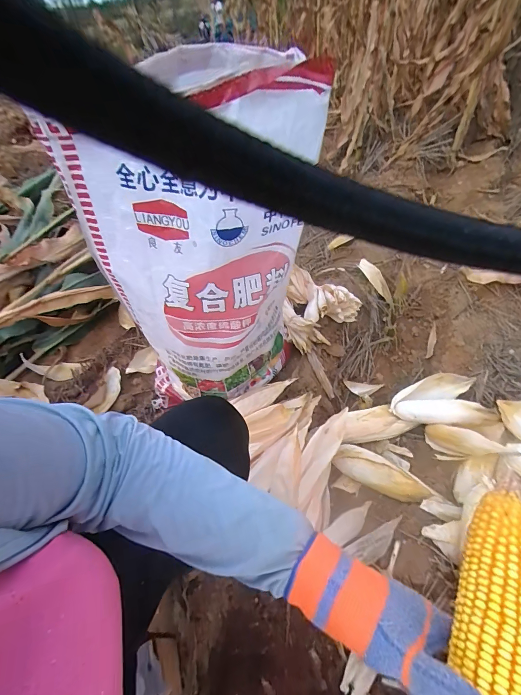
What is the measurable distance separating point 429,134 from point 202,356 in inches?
70.68

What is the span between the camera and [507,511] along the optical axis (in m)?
0.239

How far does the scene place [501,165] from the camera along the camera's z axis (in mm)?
1603

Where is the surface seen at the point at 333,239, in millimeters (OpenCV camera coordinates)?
(334, -497, 1472)

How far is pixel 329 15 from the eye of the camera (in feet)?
6.031

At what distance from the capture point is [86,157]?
18.89 inches

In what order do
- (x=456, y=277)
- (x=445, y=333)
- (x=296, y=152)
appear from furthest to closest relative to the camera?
(x=456, y=277), (x=445, y=333), (x=296, y=152)

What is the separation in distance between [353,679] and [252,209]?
774 mm

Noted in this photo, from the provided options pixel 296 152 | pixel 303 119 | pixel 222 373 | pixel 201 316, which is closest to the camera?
pixel 303 119

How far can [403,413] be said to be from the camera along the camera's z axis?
2.682 ft

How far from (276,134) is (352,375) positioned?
2.416 feet

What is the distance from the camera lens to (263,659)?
0.565 m

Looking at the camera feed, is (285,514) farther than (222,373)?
No

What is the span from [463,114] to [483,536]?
2.088 m

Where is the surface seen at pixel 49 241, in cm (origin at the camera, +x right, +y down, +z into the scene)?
(-67.6, -34.0, 102.7)

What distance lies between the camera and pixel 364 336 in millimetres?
1062

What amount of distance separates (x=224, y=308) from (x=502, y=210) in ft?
4.868

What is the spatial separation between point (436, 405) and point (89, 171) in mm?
866

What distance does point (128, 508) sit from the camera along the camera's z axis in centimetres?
29.9

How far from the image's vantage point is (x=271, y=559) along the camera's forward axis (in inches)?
10.08

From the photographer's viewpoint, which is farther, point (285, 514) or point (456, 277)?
point (456, 277)

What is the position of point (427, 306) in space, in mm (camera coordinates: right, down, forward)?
(604, -147, 1160)

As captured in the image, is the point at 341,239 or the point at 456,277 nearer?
the point at 456,277
